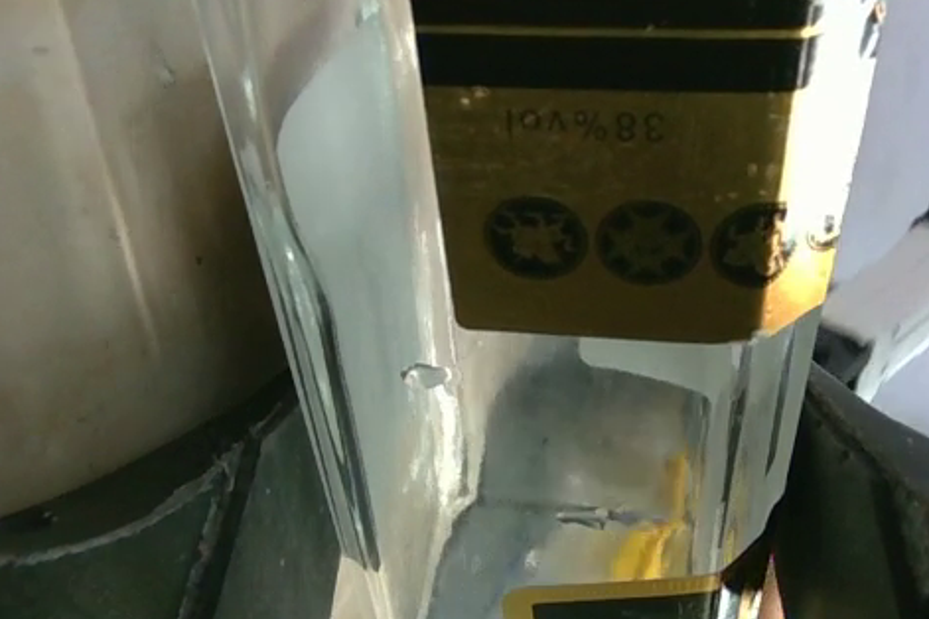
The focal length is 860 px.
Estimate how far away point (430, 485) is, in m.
0.098
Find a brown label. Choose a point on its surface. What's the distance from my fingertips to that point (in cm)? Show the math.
Where the fingertips would meet: pixel (556, 357), depth ≈ 14.9 cm
Brown label: pixel (614, 93), depth ≈ 7.5 cm
Forward = object depth − fingertip depth = 7.5 − 14.9 = -7.4 cm
Right of the fingertips ≈ 0.5 cm
Down from the fingertips ≈ -3.3 cm
Total distance = √(forward² + right² + down²) = √((-7.4)² + 0.5² + (-3.3)²) = 8.1 cm
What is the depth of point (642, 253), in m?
0.081
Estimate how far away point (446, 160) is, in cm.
8.1
